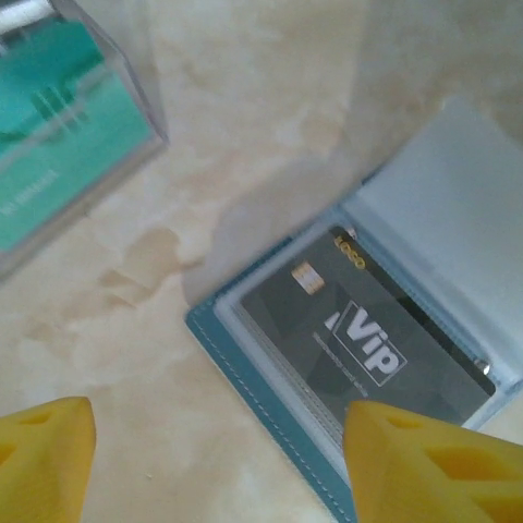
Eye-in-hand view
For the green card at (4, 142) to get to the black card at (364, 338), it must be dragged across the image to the right.
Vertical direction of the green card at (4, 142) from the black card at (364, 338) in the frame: up
